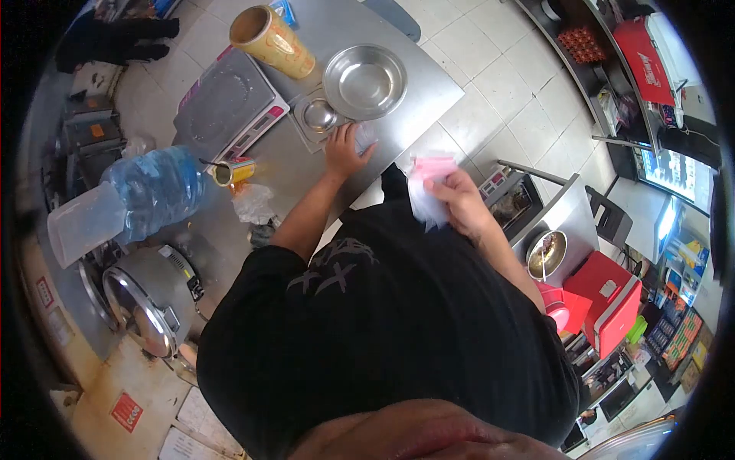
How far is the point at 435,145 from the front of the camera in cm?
138.7

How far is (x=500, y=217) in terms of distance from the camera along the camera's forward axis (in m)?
1.219

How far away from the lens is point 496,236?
36.3 centimetres

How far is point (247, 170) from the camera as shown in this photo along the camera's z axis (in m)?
0.613

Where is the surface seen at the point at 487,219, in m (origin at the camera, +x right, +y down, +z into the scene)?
(0.192, -0.011, 0.352)

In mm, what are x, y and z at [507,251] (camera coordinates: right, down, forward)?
(243, 43, 364)

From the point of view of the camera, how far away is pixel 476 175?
1.432 meters

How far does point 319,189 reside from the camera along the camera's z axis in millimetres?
556

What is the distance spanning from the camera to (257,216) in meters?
0.697

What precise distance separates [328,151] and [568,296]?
111.8 cm

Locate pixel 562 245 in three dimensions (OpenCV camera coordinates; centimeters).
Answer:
(82.3, 7.9, 75.8)

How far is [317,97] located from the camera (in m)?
0.612

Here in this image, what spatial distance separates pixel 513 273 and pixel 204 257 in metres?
1.084

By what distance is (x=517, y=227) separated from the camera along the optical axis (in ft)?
4.198

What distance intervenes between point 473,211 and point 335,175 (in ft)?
1.187
